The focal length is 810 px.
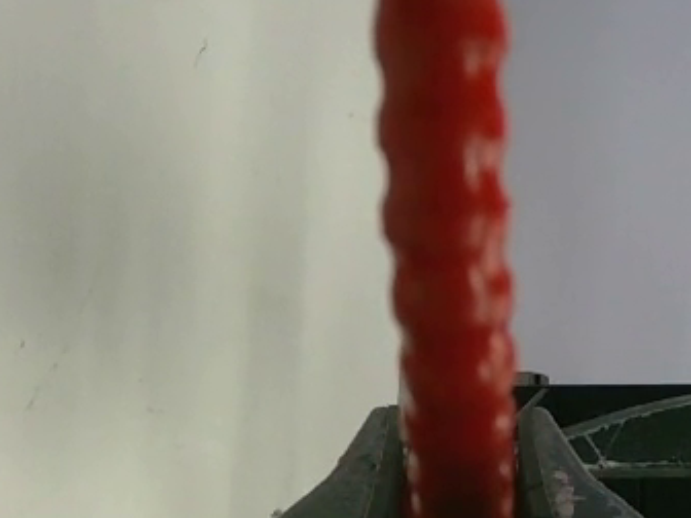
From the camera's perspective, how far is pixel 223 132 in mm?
443

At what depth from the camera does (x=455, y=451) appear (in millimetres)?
101

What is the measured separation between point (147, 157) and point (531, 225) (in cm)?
47.6

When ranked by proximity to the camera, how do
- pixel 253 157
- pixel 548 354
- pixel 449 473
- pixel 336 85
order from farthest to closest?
pixel 548 354, pixel 336 85, pixel 253 157, pixel 449 473

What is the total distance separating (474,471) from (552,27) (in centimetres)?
73.7

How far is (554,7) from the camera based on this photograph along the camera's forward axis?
76.9 cm

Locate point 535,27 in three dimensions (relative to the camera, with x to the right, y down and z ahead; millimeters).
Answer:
(185, -225, 776)

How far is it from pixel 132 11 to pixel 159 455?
209 mm

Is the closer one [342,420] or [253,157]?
[253,157]

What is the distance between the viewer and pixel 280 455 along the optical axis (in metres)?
0.542

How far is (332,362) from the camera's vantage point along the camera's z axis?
612 mm

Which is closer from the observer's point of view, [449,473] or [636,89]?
[449,473]

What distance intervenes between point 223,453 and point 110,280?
5.81 inches

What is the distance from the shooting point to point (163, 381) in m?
0.411

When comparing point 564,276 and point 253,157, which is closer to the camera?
point 253,157

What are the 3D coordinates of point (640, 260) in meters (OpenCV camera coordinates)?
(0.280, 0.000, 0.735)

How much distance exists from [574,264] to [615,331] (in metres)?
0.077

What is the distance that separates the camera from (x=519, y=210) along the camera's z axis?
782 millimetres

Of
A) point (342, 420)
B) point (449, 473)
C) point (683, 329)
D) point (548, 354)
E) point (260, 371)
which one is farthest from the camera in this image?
point (548, 354)

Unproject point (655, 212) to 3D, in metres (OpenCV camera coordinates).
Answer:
(0.292, -0.045, 0.730)

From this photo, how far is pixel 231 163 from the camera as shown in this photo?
45.5 cm

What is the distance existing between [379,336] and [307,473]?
158 millimetres

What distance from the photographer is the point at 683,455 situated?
0.597 feet
